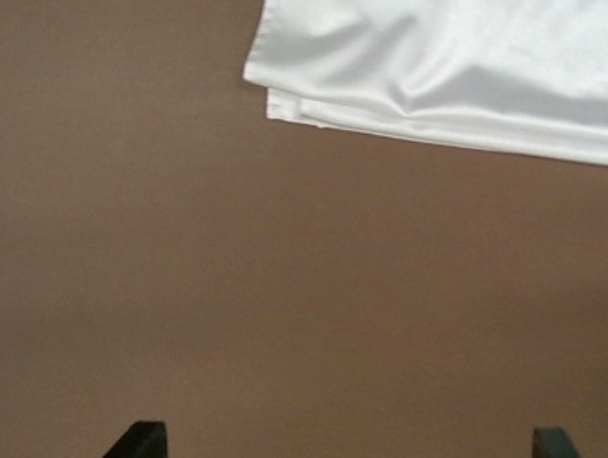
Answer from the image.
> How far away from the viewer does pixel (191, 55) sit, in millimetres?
Approximately 555 millimetres.
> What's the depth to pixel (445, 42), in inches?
Approximately 19.9 inches.
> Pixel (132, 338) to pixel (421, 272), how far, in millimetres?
I get 277 millimetres.
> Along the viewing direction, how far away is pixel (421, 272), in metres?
The depth is 0.545 metres.
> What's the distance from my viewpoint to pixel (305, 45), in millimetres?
Looks like 523 millimetres.
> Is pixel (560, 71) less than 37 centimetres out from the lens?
No
